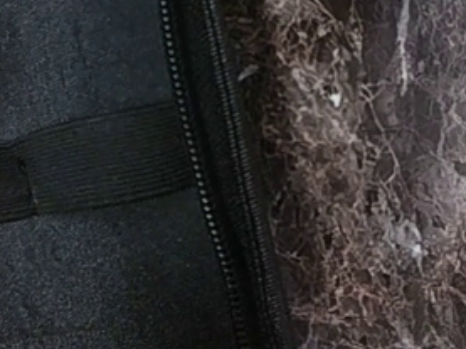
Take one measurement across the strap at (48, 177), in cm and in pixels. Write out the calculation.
Physical size ≈ 2.0 cm
Opposite edges: (40, 131), (56, 214)
Apparent size = √((56 - 40)² + (214 - 131)²) = 85 px
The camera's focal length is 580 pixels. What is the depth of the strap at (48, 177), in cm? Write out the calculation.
Distance = focal length · physical size / apparent size = 580 · 2.0 / 85 = 13.6 cm
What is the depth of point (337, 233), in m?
0.182
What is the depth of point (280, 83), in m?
0.180
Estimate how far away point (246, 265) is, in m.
0.121
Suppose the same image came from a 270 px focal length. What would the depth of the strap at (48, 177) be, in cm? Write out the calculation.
Distance = focal length · physical size / apparent size = 270 · 2.0 / 85 = 6.4 cm
